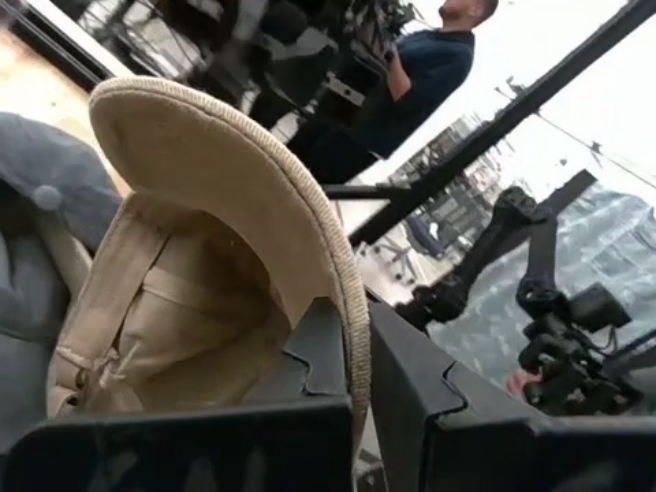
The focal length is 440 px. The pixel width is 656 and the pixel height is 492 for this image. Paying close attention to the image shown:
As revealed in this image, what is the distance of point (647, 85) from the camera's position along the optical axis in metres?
3.437

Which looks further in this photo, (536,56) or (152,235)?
(536,56)

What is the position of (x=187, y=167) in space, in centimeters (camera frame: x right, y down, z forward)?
(-4.2, -2.4, 13.3)

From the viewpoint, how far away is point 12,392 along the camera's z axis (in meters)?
0.267

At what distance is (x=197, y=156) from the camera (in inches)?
4.89

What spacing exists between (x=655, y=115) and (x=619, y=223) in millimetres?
1783

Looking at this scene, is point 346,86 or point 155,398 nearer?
point 155,398

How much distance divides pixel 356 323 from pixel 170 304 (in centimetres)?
9.3

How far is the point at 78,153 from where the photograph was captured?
1.089ft

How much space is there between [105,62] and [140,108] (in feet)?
2.427

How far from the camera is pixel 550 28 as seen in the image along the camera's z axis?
3359 mm

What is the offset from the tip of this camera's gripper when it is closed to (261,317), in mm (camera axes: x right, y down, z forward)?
(-35, 6, 53)

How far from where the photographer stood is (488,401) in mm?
62

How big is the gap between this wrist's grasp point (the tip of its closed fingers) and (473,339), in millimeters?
2740

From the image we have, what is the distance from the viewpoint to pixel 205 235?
0.158m

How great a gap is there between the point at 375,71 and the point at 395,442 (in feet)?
1.183

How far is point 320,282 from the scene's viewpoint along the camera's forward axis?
0.355 feet

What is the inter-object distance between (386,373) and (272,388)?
2.4 centimetres

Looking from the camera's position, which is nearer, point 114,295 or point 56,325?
point 114,295

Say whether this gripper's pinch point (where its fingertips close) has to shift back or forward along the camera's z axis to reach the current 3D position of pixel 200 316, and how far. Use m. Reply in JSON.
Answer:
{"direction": "forward", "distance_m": 0.053}

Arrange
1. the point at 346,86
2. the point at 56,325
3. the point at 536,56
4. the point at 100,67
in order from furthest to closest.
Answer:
the point at 536,56 > the point at 100,67 > the point at 346,86 > the point at 56,325

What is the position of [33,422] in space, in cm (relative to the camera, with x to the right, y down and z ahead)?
(-18.5, 11.1, 27.6)

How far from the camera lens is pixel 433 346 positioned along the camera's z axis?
0.081 m

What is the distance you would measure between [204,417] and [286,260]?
92 millimetres

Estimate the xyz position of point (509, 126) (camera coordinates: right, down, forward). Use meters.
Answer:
(0.289, -0.191, 0.701)

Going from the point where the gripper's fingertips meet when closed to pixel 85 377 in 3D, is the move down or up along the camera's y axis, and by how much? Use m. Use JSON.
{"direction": "down", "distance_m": 0.028}

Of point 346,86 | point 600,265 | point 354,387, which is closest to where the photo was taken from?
point 354,387
